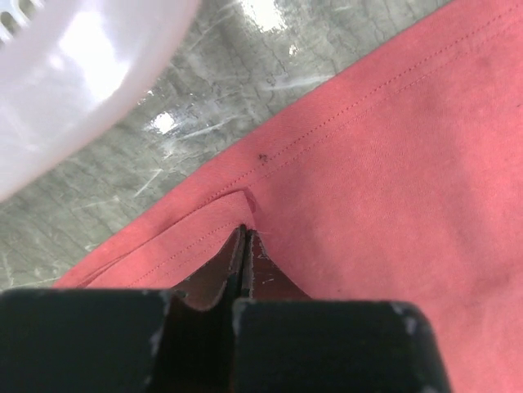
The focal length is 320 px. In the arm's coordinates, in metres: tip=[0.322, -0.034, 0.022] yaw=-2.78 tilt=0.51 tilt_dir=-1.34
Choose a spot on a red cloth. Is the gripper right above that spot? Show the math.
Red cloth: at (380, 188)
Where the gripper would land: (247, 226)
Error right in the image ≈ 0.064 m
Error up in the image ≈ 0.020 m
Image right, in the arm's axes = (cos(yaw), sin(yaw)) = (cos(-2.78), sin(-2.78)) = (-0.935, -0.354)
Image up, in the arm's axes = (-sin(yaw), cos(yaw)) = (0.354, -0.935)
Move = error right × image right + error up × image up = 0.064 × (-0.935, -0.354) + 0.020 × (0.354, -0.935) = (-0.053, -0.041) m
Goal = tip + move = (0.322, -0.034) + (-0.053, -0.041) = (0.269, -0.075) m
Distance to move = √((-0.053)² + (-0.041)²) = 0.067 m
Lined up (within 0.02 m)? 0.067 ≥ 0.02, so no
